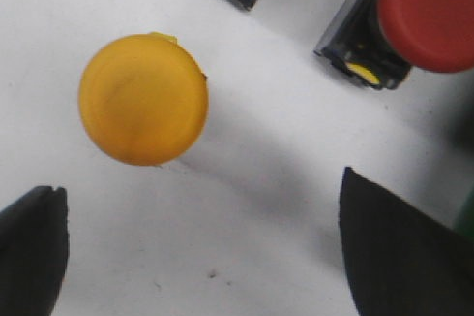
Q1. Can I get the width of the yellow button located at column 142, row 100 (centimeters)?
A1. 3.8 centimeters

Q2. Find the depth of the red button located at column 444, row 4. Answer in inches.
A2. 5.5 inches

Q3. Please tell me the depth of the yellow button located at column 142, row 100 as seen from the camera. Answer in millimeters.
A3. 139 millimeters

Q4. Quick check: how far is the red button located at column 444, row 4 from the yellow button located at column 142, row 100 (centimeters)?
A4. 9.2 centimeters

